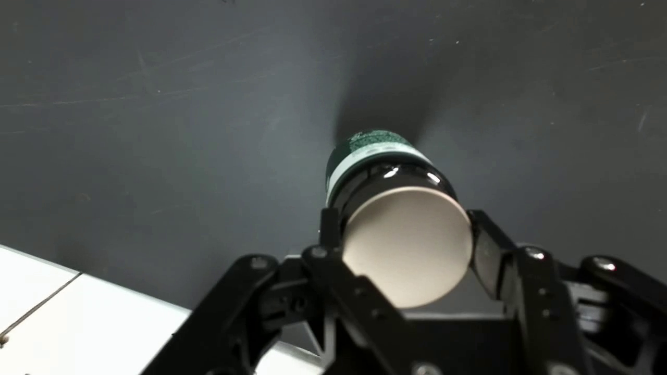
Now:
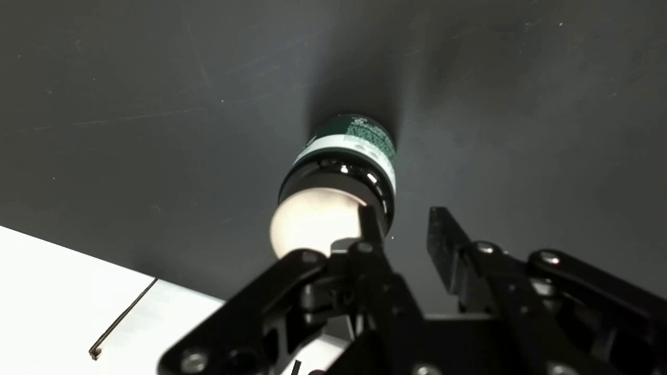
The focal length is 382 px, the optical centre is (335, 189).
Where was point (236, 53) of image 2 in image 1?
[174, 46]
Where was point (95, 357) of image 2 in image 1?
[1, 345]
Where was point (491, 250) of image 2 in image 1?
on the gripper
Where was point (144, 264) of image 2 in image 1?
[66, 256]
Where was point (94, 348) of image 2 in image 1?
[1, 336]
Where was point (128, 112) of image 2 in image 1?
[63, 97]
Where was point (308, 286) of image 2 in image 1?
on the gripper
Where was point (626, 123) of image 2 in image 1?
[514, 128]
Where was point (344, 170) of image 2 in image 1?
moved
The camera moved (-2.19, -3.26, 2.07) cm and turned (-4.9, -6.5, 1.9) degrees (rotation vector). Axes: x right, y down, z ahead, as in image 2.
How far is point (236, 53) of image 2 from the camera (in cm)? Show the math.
In image 1: (174, 46)
Lens distortion: small
With the camera's turn undone = (174, 46) rotated by (4.9, 6.5, -1.9) degrees = (213, 19)
Shift in y = 19 − 53 = -34 px
Pixels from centre = 19 − 189 = -170 px
Depth = (focal length × move down − pixels from centre × move ahead) ÷ shift = (382 × (-3.26) − (-170) × 2.07) ÷ (-34) = (-1245.32 − (-351.9)) ÷ (-34) = -893.42 ÷ (-34) = 26.3 cm
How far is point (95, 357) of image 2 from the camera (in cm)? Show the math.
In image 1: (1, 345)
Lens distortion: small
With the camera's turn undone = (1, 345) rotated by (4.9, 6.5, -1.9) degrees = (83, 306)
Shift in y = 306 − 357 = -51 px
Pixels from centre = 306 − 189 = 117 px
Depth = (focal length × move down − pixels from centre × move ahead) ÷ shift = (382 × (-3.26) − 117 × 2.07) ÷ (-51) = (-1245.32 − 242.19) ÷ (-51) = -1487.51 ÷ (-51) = 29.2 cm
